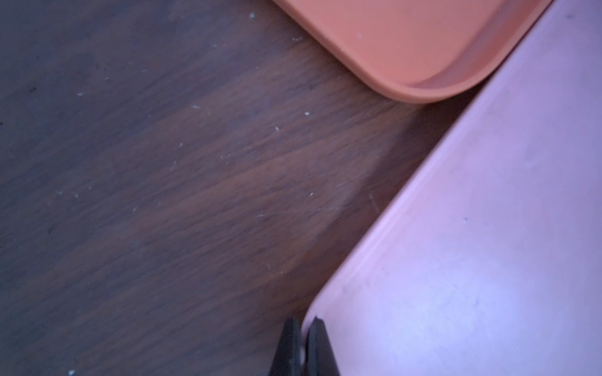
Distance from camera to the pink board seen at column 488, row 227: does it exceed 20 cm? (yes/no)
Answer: no
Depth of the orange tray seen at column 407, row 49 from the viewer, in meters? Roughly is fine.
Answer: Looks like 0.09 m.
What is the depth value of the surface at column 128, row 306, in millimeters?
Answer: 98 mm from the camera.
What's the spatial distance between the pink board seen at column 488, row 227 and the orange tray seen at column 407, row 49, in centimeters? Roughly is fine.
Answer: Best guess: 8 cm.
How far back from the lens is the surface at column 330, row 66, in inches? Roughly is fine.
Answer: That's 4 in.
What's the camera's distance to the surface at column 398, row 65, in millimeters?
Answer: Depth: 90 mm.
